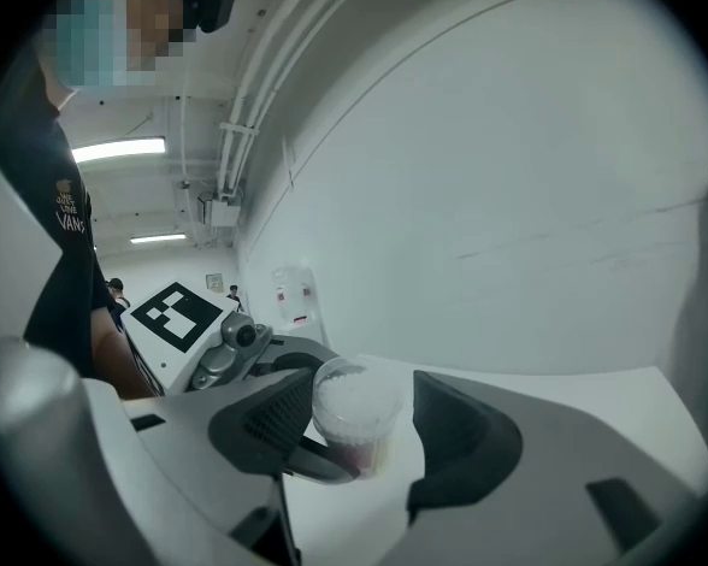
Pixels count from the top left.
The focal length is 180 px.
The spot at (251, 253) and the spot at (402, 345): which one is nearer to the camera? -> the spot at (402, 345)
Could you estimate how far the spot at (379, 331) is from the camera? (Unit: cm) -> 95.3 centimetres
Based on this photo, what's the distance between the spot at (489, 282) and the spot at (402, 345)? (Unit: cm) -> 49.4 centimetres
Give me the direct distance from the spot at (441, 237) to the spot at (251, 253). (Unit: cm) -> 306.8 centimetres
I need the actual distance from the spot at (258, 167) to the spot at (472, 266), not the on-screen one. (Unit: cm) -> 292.4 centimetres
